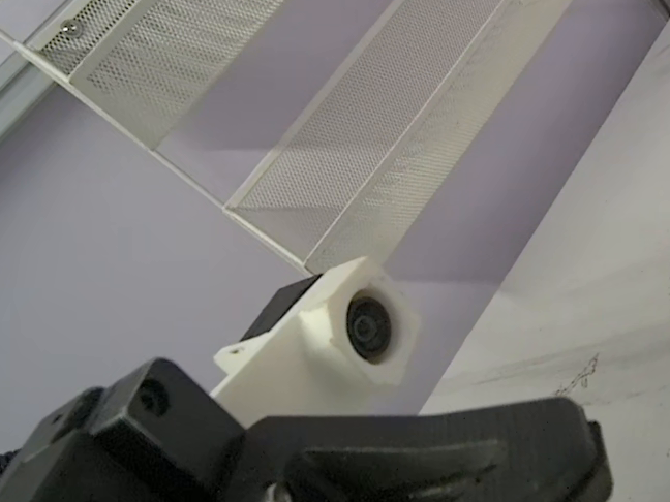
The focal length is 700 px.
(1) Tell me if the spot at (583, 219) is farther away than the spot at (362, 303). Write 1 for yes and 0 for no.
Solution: 1
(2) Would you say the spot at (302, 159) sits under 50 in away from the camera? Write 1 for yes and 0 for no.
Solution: 1
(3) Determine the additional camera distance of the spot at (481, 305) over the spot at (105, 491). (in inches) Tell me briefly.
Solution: By about 21.5 in.
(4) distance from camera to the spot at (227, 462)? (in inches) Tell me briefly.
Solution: The camera is 6.4 in from the spot at (227, 462).
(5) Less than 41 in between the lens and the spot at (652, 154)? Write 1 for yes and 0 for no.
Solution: 1
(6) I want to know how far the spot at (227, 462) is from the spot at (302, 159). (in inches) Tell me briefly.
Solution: ~18.1 in
